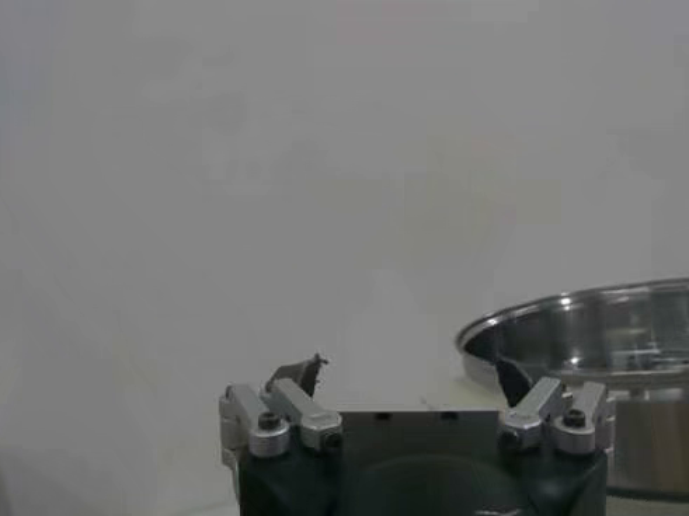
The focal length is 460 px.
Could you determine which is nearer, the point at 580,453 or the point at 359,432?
the point at 580,453

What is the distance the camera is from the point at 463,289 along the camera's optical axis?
68.0cm

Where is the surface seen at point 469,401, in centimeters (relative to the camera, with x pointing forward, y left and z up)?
(31.5, -8.7, -10.0)

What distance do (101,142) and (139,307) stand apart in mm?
230

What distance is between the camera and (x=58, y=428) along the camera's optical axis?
2.254 feet

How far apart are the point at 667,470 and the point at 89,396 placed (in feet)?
2.310

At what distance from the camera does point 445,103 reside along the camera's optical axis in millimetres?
654

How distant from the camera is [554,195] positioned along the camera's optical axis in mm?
672

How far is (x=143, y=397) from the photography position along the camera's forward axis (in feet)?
2.245

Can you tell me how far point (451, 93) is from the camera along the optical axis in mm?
653

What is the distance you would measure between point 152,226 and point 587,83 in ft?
2.172

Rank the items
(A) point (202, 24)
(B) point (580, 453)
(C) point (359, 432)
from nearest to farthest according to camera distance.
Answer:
(B) point (580, 453)
(C) point (359, 432)
(A) point (202, 24)

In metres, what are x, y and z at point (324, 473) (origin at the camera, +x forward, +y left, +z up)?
(0.137, 0.006, -0.064)

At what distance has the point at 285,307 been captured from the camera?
0.675m

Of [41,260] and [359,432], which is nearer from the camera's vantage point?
[359,432]

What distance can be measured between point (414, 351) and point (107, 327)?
0.439m

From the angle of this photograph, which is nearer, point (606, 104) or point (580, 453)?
point (580, 453)

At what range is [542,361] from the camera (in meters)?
0.423

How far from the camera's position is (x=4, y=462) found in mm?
691

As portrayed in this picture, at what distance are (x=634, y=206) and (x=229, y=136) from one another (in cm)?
61.4

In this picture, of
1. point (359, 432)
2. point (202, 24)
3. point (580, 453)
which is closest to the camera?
point (580, 453)

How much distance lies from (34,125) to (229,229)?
11.22 inches

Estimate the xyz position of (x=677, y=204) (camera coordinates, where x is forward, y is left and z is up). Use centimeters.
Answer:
(67.7, -52.1, 8.5)
